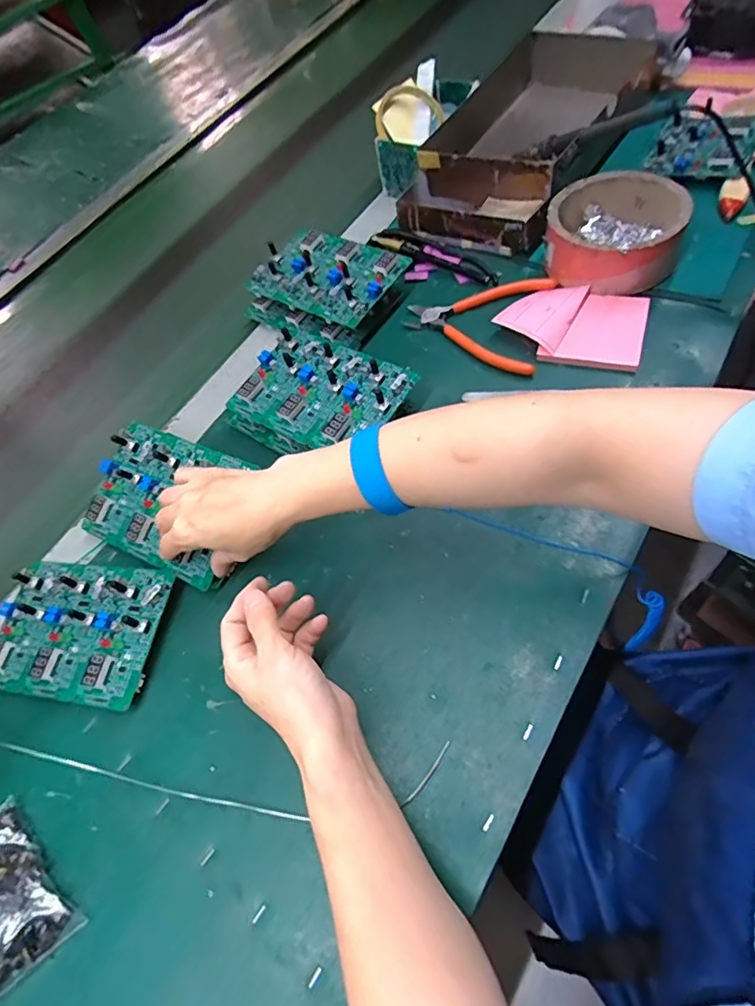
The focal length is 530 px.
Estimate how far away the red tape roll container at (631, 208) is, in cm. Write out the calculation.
Opposite edges: (546, 219), (691, 219)
True size ≈ 14.0 cm
Size in the image = 691 - 546 = 145 px
Depth = focal length × true size / size in the image = 530 × 14.0 / 145 = 51.2 cm
